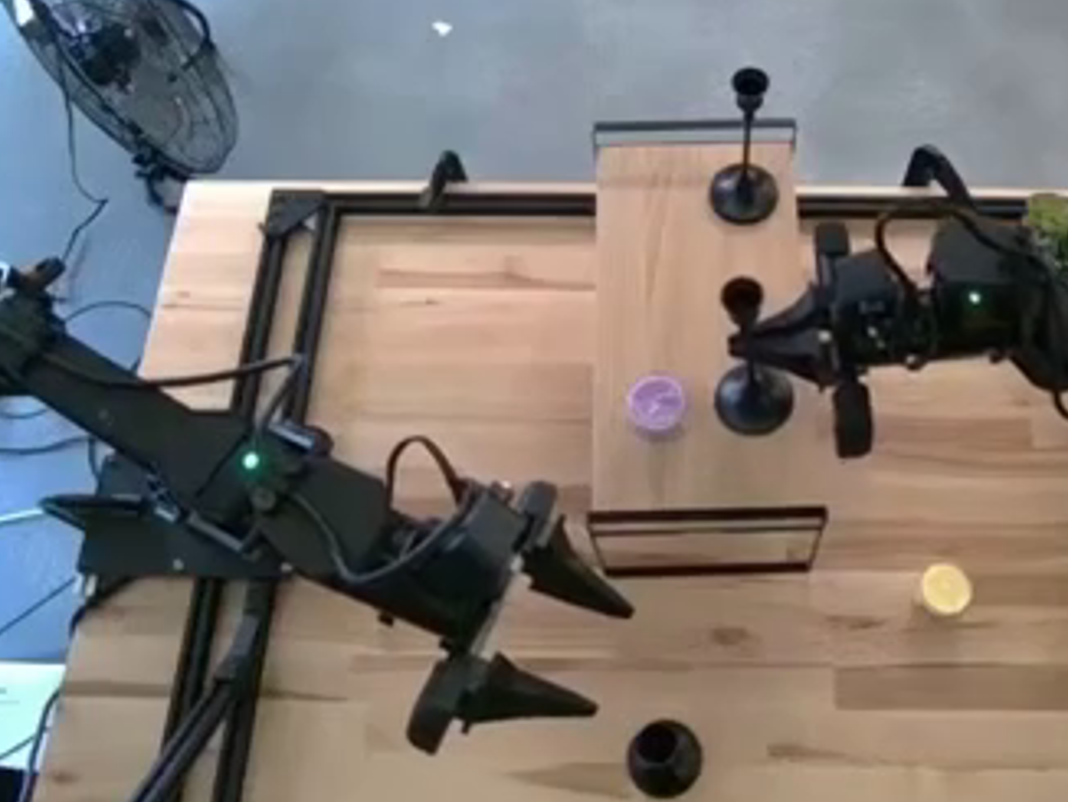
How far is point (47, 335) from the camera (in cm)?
64.9
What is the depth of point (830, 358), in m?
0.787
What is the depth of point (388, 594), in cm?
62.3
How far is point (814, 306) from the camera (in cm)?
79.4
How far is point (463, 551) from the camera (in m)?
0.580
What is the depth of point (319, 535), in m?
0.551
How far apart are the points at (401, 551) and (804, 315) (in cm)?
34.9
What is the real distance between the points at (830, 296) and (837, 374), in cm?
6.2
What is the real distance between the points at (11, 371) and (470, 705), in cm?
35.1
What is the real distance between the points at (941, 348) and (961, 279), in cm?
8.9
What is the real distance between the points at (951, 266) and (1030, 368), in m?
0.106
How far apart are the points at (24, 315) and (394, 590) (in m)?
0.293
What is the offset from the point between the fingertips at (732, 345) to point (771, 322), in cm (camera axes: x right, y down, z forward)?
3.0, -1.8, -0.7
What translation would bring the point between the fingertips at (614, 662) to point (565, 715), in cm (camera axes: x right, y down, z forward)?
-2.7, 2.3, -2.9
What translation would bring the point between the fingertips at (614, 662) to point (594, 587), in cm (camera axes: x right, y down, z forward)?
-1.4, -4.3, 1.9
